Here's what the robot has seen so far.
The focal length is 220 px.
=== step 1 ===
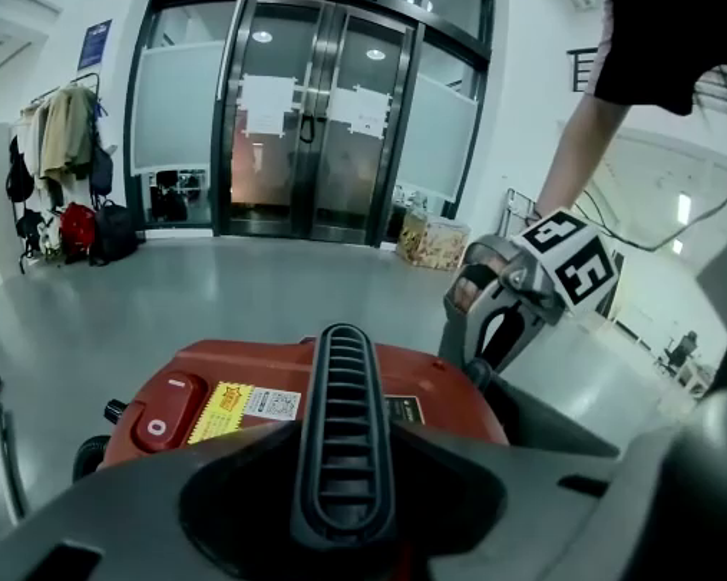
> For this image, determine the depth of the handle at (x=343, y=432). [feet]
It's about 0.3 ft away.
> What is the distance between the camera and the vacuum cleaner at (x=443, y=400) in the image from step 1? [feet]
I'd say 0.4 ft.
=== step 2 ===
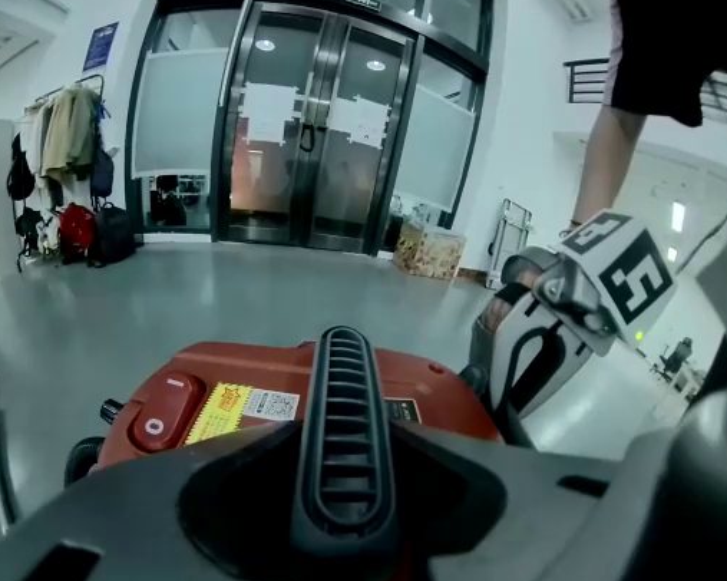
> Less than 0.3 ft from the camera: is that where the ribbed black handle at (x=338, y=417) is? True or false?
True.
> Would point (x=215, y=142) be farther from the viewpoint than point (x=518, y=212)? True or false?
False.
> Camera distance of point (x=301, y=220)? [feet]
The depth is 6.9 ft.
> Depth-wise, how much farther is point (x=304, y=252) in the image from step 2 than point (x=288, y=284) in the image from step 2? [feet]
Just about 2.5 ft.
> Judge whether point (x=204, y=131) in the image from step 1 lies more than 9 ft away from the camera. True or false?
False.
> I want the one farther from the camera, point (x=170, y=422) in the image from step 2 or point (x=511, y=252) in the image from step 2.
Point (x=511, y=252) in the image from step 2 is further.
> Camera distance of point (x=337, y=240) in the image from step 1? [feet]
Looks like 7.7 ft.
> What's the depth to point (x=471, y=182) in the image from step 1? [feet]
The camera is 7.4 ft from point (x=471, y=182) in the image from step 1.
